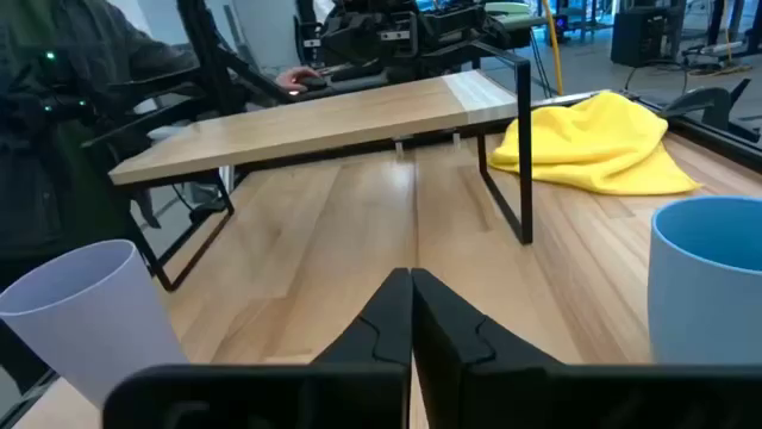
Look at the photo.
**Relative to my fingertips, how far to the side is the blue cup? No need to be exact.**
15 cm right

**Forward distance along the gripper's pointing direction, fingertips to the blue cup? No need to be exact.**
7 cm

